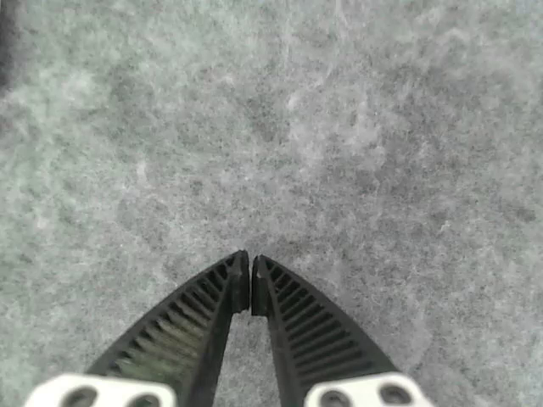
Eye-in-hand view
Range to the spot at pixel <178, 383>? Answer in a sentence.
I'd estimate 7.7 cm.
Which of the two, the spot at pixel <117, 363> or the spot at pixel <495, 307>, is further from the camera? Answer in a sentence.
I think the spot at pixel <495, 307>.
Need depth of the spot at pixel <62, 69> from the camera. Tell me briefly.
About 13.3 cm from the camera.
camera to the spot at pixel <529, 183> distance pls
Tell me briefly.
Estimated at 15.0 cm.
